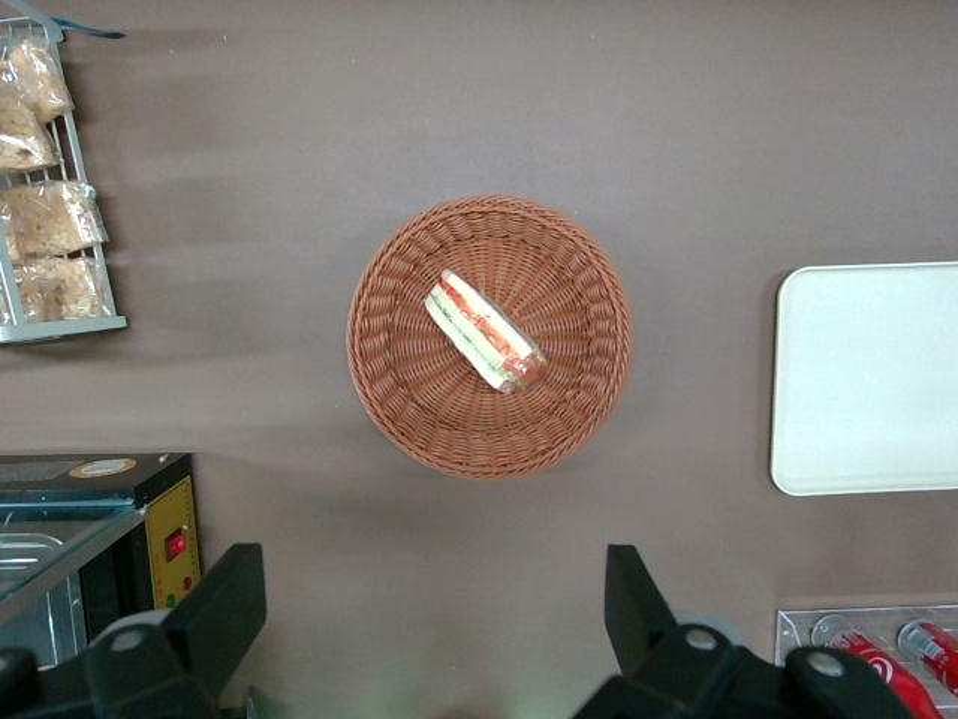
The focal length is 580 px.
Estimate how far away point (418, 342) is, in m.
0.617
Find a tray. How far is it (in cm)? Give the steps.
Position in the image: (865, 343)
Edges: (864, 265), (864, 492)
Span in pixels = 492 - 265 = 227 px
Physical span ~ 25.8 cm
Depth = focal length * physical span / span in pixels = 580 * 25.8 / 227 = 65.9 cm
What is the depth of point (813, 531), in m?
0.677
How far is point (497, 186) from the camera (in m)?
0.610
